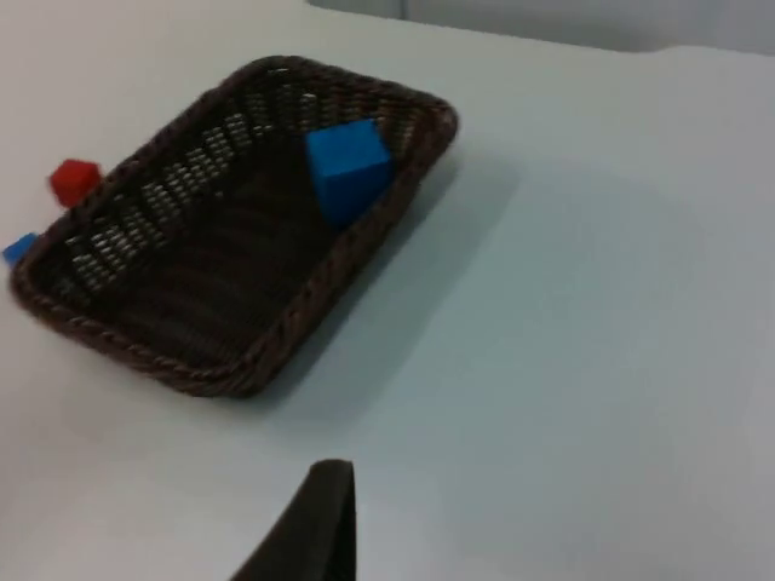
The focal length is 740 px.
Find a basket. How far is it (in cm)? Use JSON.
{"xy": [195, 269], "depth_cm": 53.6}
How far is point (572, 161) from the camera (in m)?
0.602
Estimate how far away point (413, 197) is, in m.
0.579
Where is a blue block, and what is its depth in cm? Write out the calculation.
Position in the image: (351, 162)
Endpoints: (313, 183), (392, 163)
Size in pixels = √((392 - 313)² + (183 - 163)²) = 81 px
True size ≈ 5.8 cm
Depth = focal length · true size / size in pixels = 740 · 5.8 / 81 = 53.0 cm
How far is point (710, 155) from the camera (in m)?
0.596
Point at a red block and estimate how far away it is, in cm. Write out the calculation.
Position in the image: (76, 176)
Endpoints: (56, 195), (92, 162)
Size in pixels = √((92 - 56)² + (195 - 162)²) = 49 px
True size ≈ 3.9 cm
Depth = focal length · true size / size in pixels = 740 · 3.9 / 49 = 58.9 cm
